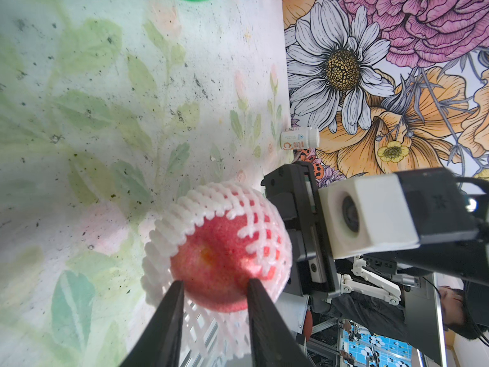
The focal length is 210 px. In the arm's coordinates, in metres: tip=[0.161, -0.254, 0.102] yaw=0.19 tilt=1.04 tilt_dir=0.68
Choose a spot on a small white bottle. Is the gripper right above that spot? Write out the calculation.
Small white bottle: pixel (299, 137)
Going straight down, the gripper lands at: (218, 292)
Gap right in the picture: about 0.430 m
Gap up in the picture: about 0.111 m
Picture right, in the arm's axes = (cos(yaw), sin(yaw)) = (cos(0.19), sin(0.19)) = (0.982, 0.189)
Picture up, in the arm's axes = (-sin(yaw), cos(yaw)) = (-0.189, 0.982)
Move = gap right * picture right + gap up * picture up = 0.430 * (0.982, 0.189) + 0.111 * (-0.189, 0.982) = (0.401, 0.190) m
New position = tip + move = (0.161, -0.254) + (0.401, 0.190) = (0.562, -0.064) m
Distance to move = sqrt(0.401^2 + 0.190^2) = 0.444 m
Lined up (within 0.02 m)? 0.444 >= 0.02, so no
